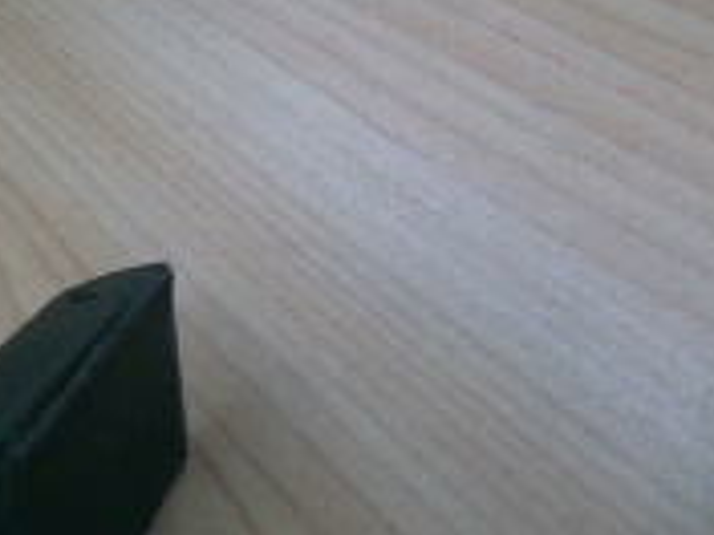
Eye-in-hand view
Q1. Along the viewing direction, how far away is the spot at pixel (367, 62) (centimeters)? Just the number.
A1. 13.0

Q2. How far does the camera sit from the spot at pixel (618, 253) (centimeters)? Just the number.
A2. 11.2

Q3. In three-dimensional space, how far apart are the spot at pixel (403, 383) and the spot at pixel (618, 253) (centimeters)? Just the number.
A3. 3.3

